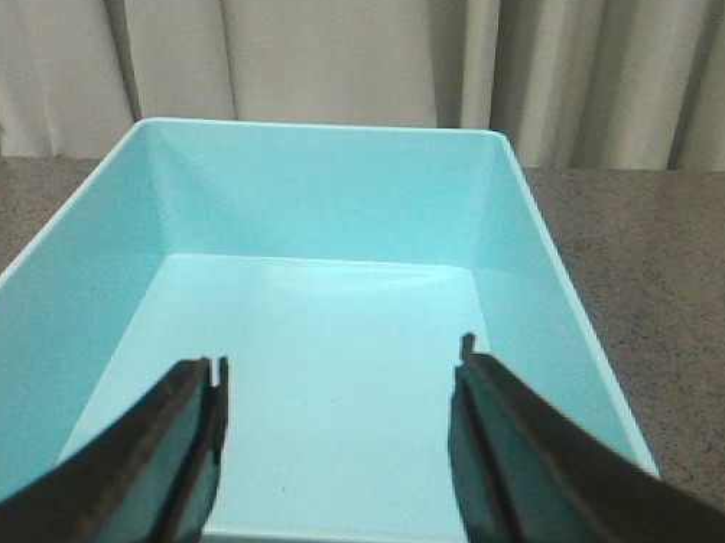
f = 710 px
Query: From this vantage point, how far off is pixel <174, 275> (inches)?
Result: 18.9
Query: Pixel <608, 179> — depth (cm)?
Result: 65.3
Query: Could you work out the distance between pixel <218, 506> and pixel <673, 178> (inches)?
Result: 20.5
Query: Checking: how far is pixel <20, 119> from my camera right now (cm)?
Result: 63.7
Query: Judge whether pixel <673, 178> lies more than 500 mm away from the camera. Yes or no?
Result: yes
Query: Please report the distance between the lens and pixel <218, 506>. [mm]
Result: 321
